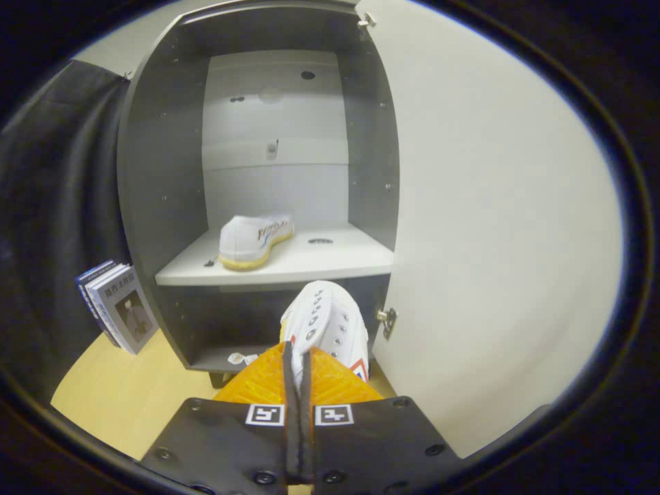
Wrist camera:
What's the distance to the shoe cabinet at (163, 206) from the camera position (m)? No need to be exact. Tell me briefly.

I'd estimate 0.26 m.

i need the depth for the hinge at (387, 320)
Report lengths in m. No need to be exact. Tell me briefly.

Roughly 0.31 m from the viewpoint.

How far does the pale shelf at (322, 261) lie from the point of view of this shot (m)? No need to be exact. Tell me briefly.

I'd say 0.30 m.

